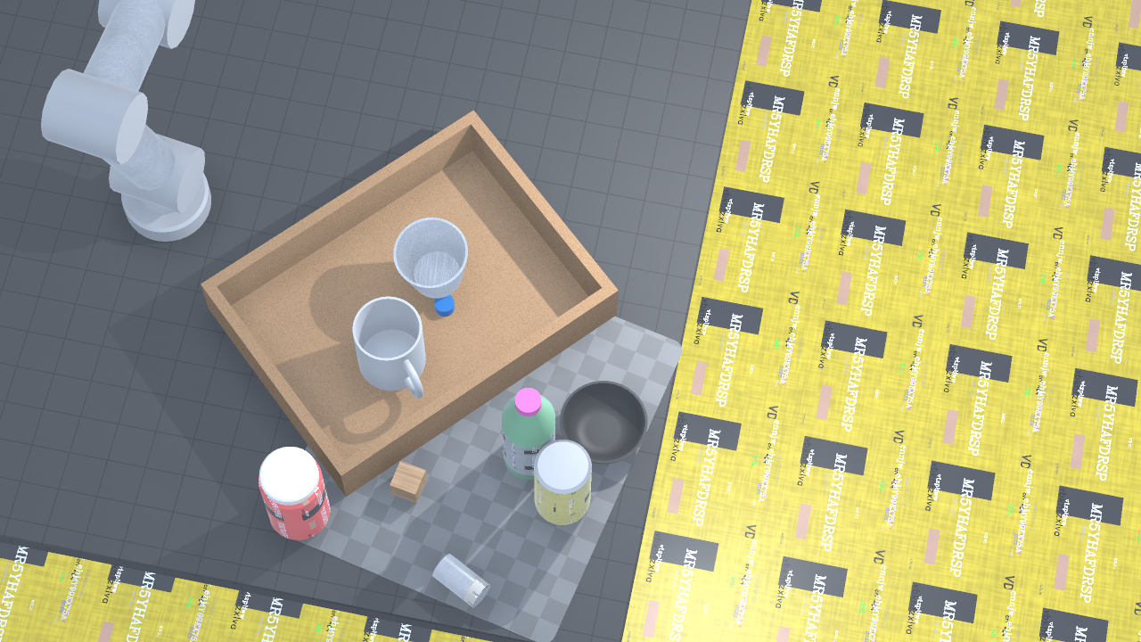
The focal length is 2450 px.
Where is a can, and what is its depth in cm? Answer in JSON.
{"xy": [562, 481], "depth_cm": 278.2}
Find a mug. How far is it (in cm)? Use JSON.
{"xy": [390, 344], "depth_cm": 297.0}
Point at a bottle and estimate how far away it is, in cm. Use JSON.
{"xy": [526, 431], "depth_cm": 278.2}
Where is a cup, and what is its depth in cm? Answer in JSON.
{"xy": [431, 256], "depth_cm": 299.5}
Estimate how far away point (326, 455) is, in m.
2.84
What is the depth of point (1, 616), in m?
3.58
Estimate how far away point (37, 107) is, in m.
3.10
